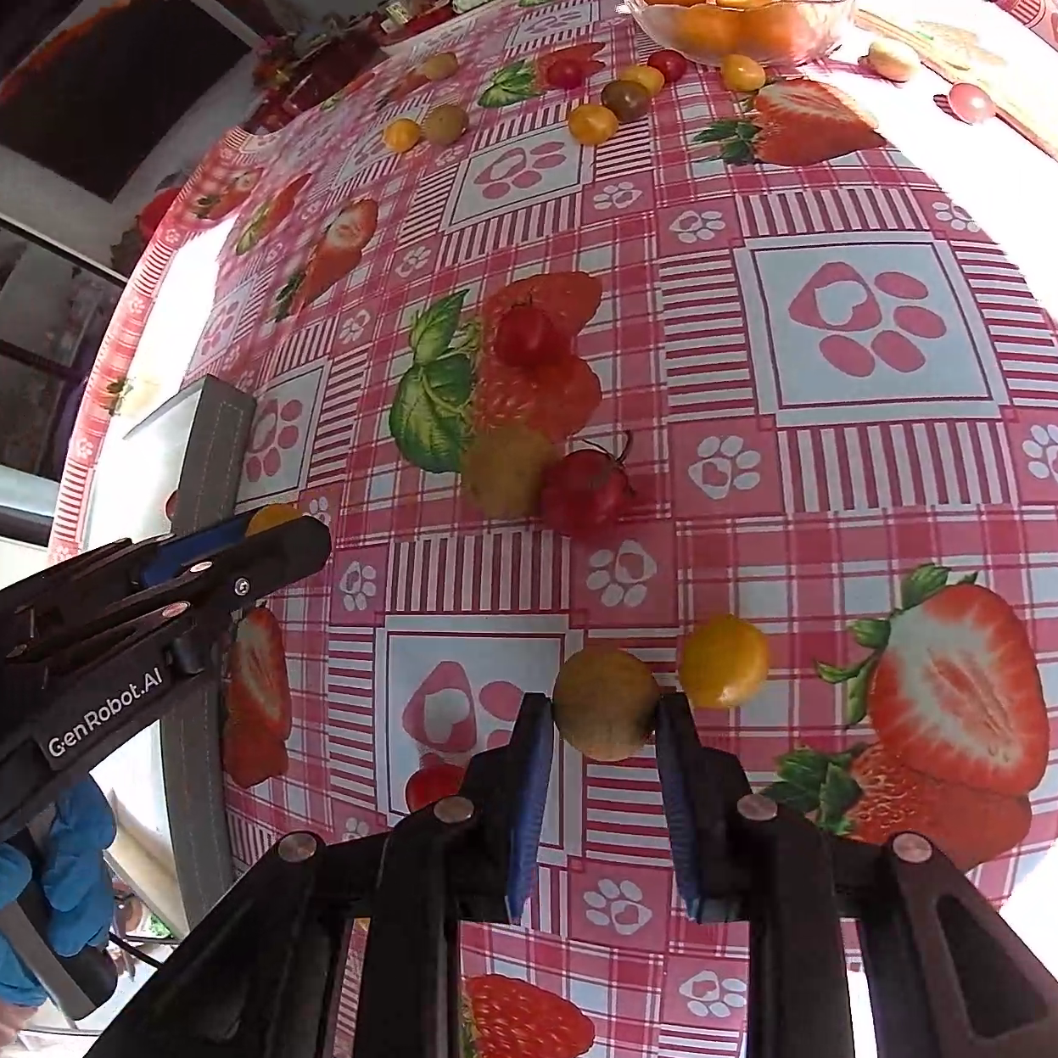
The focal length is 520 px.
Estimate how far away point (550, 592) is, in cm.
14.8
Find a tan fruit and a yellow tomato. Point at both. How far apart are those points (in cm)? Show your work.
Tan fruit: at (607, 695), depth ≈ 11.3 cm
Yellow tomato: at (724, 657), depth ≈ 11.6 cm
Offset in the image plane ≈ 2.8 cm
Depth offset = 11.6 - 11.3 = 0.3 cm
Straight-line distance = sqrt(offset in the image plane^2 + depth offset^2) = sqrt(2.8^2 + 0.3^2) = 2.8 cm
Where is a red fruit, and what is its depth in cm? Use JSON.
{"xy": [955, 695], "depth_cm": 10.6}
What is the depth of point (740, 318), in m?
0.141
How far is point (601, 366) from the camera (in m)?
0.154
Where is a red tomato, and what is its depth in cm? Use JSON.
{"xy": [433, 783], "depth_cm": 14.0}
